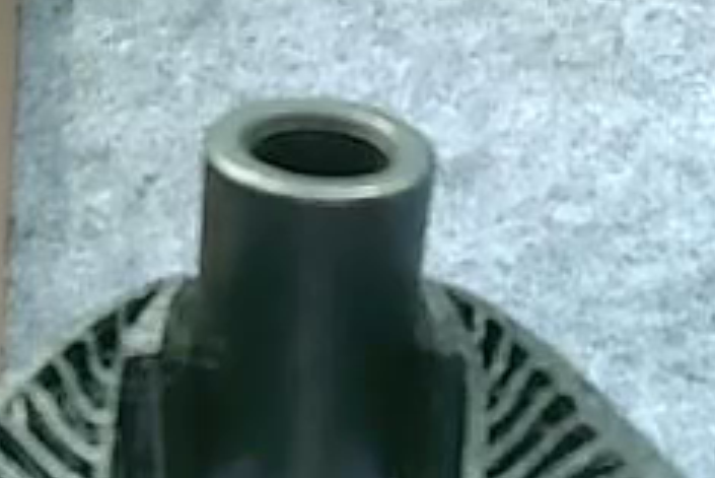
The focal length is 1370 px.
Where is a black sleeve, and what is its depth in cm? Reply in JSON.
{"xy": [320, 235], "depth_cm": 10.3}
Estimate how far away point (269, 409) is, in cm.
10.9
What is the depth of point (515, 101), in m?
0.248
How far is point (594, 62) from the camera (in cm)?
25.1
